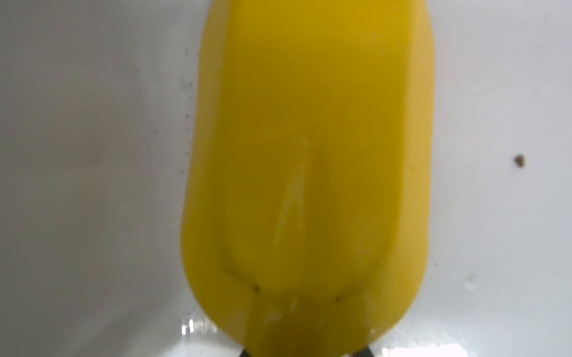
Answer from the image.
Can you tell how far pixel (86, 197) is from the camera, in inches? 3.6 inches
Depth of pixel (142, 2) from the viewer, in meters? 0.079 meters
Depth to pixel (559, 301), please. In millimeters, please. 80 millimeters
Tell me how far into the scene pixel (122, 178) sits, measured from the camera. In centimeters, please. 8.8 centimeters
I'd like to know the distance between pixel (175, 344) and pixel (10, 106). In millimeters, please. 86 millimeters
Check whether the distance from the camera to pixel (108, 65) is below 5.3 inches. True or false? true
